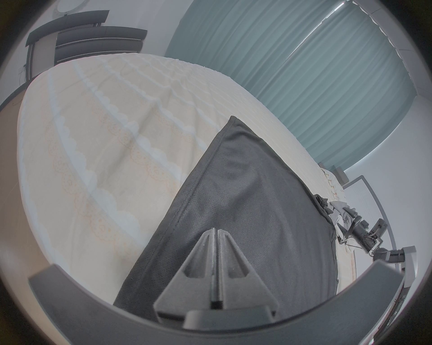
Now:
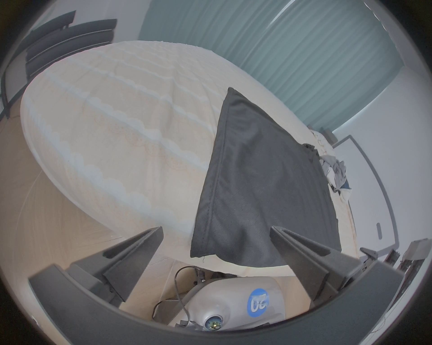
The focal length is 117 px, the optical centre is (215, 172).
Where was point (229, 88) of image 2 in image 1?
[232, 117]
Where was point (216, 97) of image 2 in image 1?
[209, 127]
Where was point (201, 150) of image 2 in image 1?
[147, 213]
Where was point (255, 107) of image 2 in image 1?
[260, 144]
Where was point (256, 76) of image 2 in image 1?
[271, 107]
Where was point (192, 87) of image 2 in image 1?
[181, 113]
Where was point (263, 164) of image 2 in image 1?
[247, 237]
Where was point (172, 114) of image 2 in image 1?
[129, 151]
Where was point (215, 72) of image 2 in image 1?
[223, 98]
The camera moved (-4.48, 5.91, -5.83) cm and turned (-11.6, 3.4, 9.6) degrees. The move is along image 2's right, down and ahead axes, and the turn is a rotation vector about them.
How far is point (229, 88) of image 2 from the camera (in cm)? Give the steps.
Match in image 1: (232, 117)
Lens distortion: too large to triangulate
Depth ≈ 31.8 cm
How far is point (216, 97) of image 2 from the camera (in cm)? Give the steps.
Match in image 1: (209, 127)
Lens distortion: too large to triangulate
Depth ≈ 25.9 cm
